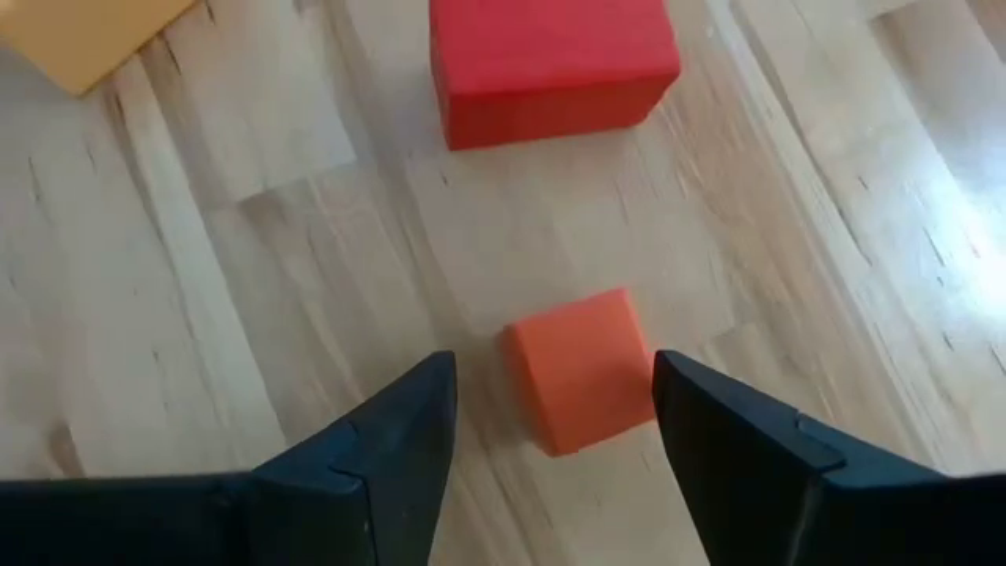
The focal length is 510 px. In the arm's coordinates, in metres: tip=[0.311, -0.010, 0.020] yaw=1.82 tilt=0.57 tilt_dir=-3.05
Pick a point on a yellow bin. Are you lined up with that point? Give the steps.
Yellow bin: pixel (74, 36)
Where the gripper would land: (561, 372)
Error right in the picture ≈ -0.119 m
Error up in the picture ≈ 0.080 m
Picture right, in the arm's axes = (cos(yaw), sin(yaw)) = (cos(1.82), sin(1.82)) = (-0.247, 0.969)
Picture up, in the arm's axes = (-sin(yaw), cos(yaw)) = (-0.969, -0.247)
Move = error right * picture right + error up * picture up = -0.119 * (-0.247, 0.969) + 0.080 * (-0.969, -0.247) = (-0.048, -0.135) m
New position = tip + move = (0.311, -0.010) + (-0.048, -0.135) = (0.263, -0.145) m
Length of the move = sqrt((-0.048)^2 + (-0.135)^2) = 0.143 m
Lined up (within 0.02 m)? 0.143 >= 0.02, so no
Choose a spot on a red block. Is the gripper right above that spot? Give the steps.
Red block: pixel (557, 68)
Where the gripper would land: (561, 372)
Error right in the picture ≈ -0.001 m
Error up in the picture ≈ 0.073 m
Picture right, in the arm's axes = (cos(yaw), sin(yaw)) = (cos(1.82), sin(1.82)) = (-0.247, 0.969)
Picture up, in the arm's axes = (-sin(yaw), cos(yaw)) = (-0.969, -0.247)
Move = error right * picture right + error up * picture up = -0.001 * (-0.247, 0.969) + 0.073 * (-0.969, -0.247) = (-0.070, -0.019) m
New position = tip + move = (0.311, -0.010) + (-0.070, -0.019) = (0.241, -0.029) m
Length of the move = sqrt((-0.070)^2 + (-0.019)^2) = 0.073 m
Lined up (within 0.02 m)? 0.073 >= 0.02, so no
